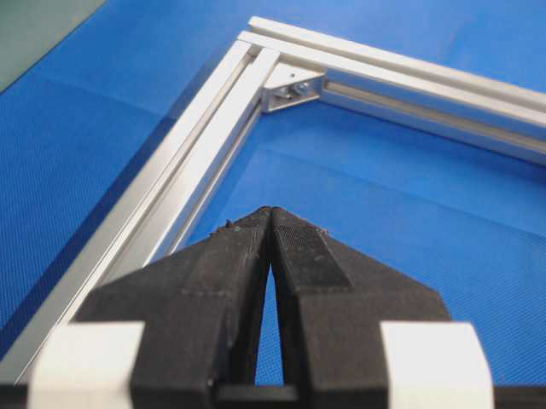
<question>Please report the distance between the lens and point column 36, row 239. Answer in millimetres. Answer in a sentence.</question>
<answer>The z-distance from the camera to point column 36, row 239 is 266 millimetres.</answer>
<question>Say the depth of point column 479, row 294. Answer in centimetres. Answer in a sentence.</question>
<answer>Point column 479, row 294 lies at roughly 26.1 centimetres from the camera.</answer>
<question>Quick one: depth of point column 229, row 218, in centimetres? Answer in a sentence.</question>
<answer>The estimated depth of point column 229, row 218 from the camera is 28.1 centimetres.</answer>
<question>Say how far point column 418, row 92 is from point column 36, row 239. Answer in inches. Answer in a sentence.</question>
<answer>Going straight from point column 418, row 92 to point column 36, row 239 covers 8.8 inches.</answer>
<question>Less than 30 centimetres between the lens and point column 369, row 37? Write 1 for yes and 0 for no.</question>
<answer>0</answer>
